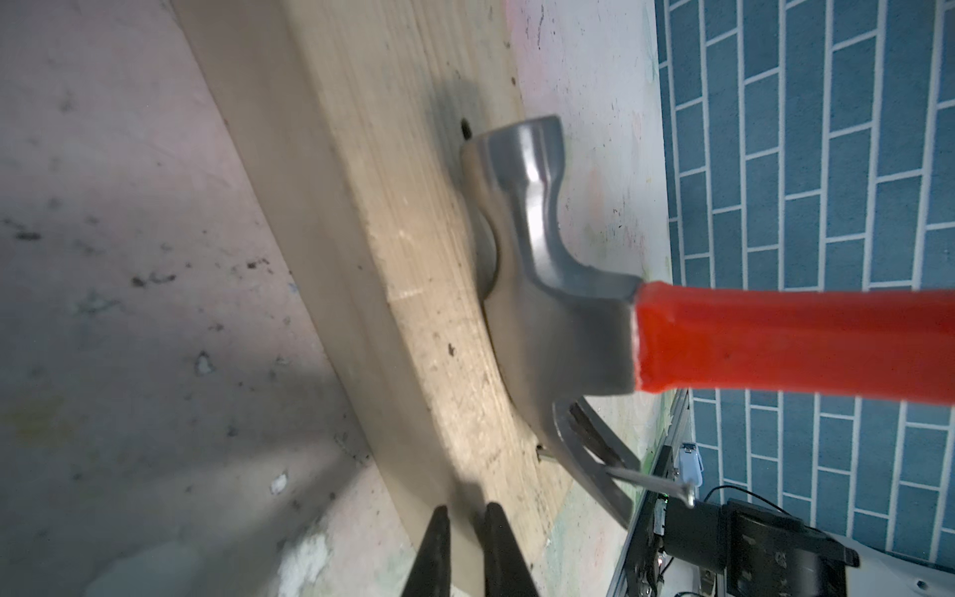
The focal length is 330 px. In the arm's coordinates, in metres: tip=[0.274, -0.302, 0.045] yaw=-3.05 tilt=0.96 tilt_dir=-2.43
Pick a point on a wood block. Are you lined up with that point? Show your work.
Wood block: pixel (413, 248)
Going straight down, the gripper lands at: (414, 486)
Error right in the image ≈ -0.025 m
Error up in the image ≈ 0.065 m
Image right, in the arm's axes = (cos(yaw), sin(yaw)) = (cos(-3.05), sin(-3.05)) = (-0.996, -0.091)
Image up, in the arm's axes = (-sin(yaw), cos(yaw)) = (0.091, -0.996)
Move = error right · image right + error up · image up = -0.025 · (-0.996, -0.091) + 0.065 · (0.091, -0.996) = (0.031, -0.062) m
Goal = tip + move = (0.274, -0.302) + (0.031, -0.062) = (0.305, -0.364) m
Distance to move = √(0.031² + (-0.062)²) = 0.069 m
Lined up (within 0.02 m)? 0.069 ≥ 0.02, so no
